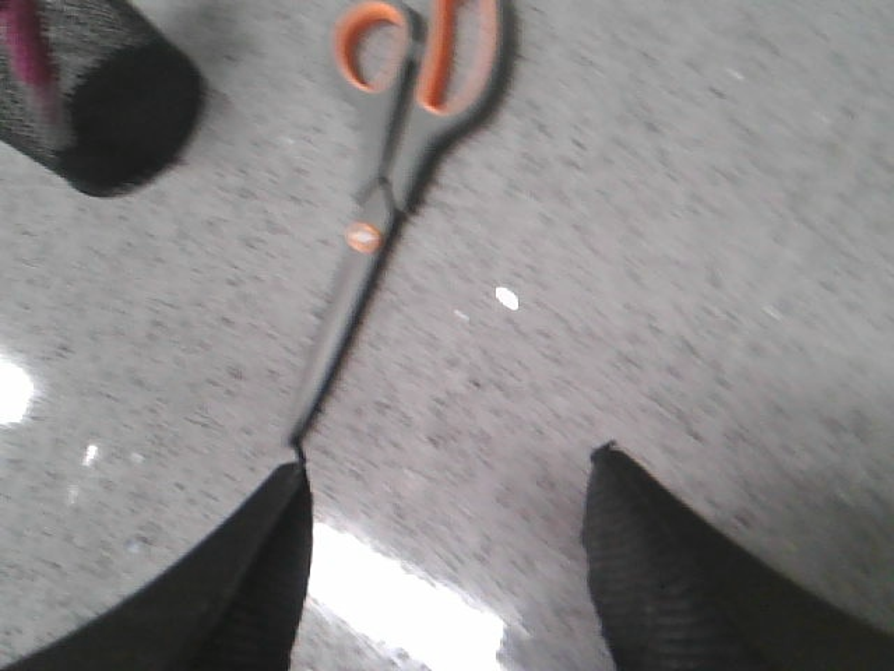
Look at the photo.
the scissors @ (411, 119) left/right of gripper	left
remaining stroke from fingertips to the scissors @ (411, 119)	0.179 m
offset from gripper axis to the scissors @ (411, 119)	0.014 m left and 0.051 m up
